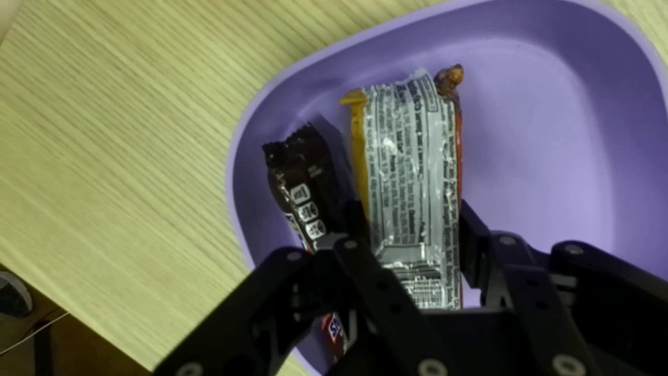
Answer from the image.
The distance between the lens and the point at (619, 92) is 15.6 cm.
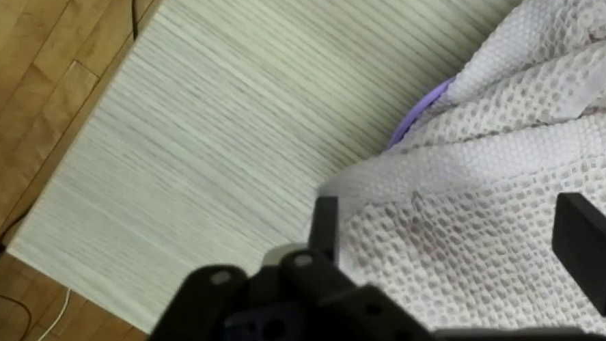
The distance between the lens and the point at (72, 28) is 97.7 cm.
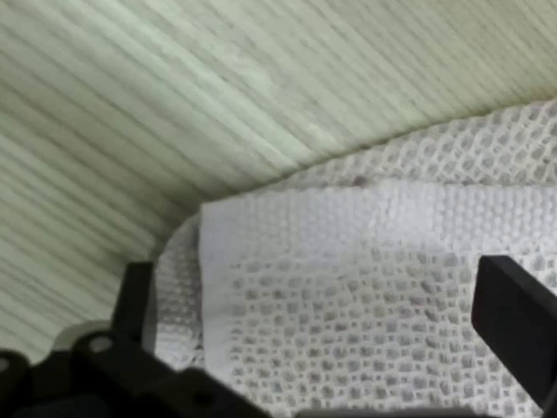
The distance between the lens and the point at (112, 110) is 15.7 cm.
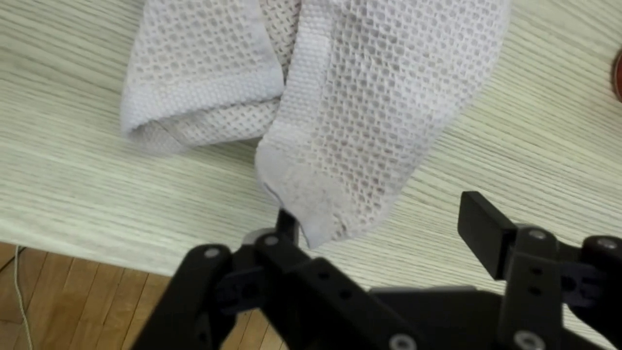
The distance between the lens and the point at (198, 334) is 8.2 cm.
